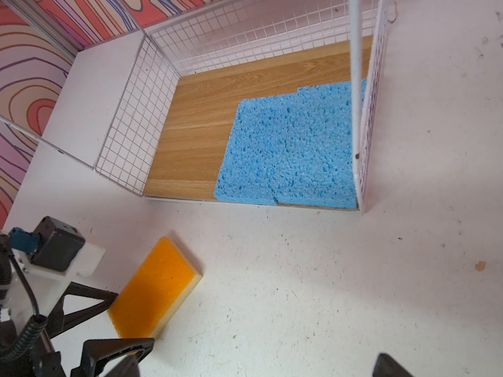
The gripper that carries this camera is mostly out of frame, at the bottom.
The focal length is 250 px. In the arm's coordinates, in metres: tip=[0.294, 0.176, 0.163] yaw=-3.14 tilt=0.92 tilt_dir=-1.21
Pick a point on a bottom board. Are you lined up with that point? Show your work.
Bottom board: at (210, 92)
Spot straight below the gripper: (320, 345)
Error right in the image ≈ -0.120 m
Error up in the image ≈ 0.309 m
Image right, in the arm's axes = (cos(yaw), sin(yaw)) = (cos(-3.14), sin(-3.14)) = (-1.000, -0.002)
Image up, in the arm's axes = (-sin(yaw), cos(yaw)) = (0.002, -1.000)
Move = error right * image right + error up * image up = -0.120 * (-1.000, -0.002) + 0.309 * (0.002, -1.000) = (0.121, -0.309) m
New position = tip + move = (0.294, 0.176) + (0.121, -0.309) = (0.415, -0.133) m
Length of the move = sqrt(0.121^2 + (-0.309)^2) = 0.332 m
Lined up (within 0.02 m)? 0.332 >= 0.02, so no
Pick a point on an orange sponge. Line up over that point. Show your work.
Orange sponge: at (165, 279)
Spot straight below the gripper: (320, 345)
Error right in the image ≈ -0.168 m
Error up in the image ≈ 0.065 m
Image right, in the arm's axes = (cos(yaw), sin(yaw)) = (cos(-3.14), sin(-3.14)) = (-1.000, -0.002)
Image up, in the arm's axes = (-sin(yaw), cos(yaw)) = (0.002, -1.000)
Move = error right * image right + error up * image up = -0.168 * (-1.000, -0.002) + 0.065 * (0.002, -1.000) = (0.168, -0.065) m
New position = tip + move = (0.294, 0.176) + (0.168, -0.065) = (0.462, 0.111) m
Length of the move = sqrt(0.168^2 + (-0.065)^2) = 0.180 m
Lined up before the move (within 0.02 m)? 0.180 >= 0.02, so no
